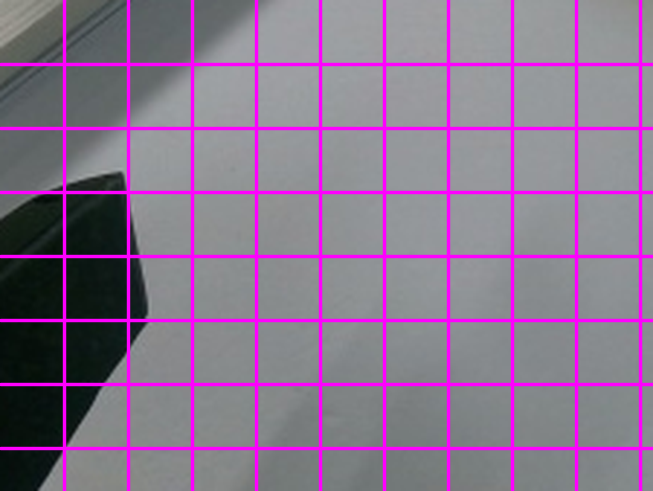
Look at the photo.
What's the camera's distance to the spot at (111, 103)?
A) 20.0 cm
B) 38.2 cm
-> A)
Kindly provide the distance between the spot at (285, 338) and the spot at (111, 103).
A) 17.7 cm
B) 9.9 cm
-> B)
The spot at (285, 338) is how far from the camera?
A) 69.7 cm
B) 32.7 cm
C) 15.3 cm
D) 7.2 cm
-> C)
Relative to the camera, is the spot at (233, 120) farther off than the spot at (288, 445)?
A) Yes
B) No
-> A)
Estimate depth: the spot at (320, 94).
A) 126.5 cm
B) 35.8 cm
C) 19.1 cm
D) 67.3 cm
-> C)
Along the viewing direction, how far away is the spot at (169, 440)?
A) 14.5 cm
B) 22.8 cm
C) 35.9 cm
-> A)
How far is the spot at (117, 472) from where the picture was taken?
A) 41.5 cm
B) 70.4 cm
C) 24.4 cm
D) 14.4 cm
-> D)
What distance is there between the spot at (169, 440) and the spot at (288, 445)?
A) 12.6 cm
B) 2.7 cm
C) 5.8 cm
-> B)
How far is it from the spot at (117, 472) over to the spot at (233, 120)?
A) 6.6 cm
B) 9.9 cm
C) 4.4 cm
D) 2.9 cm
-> B)
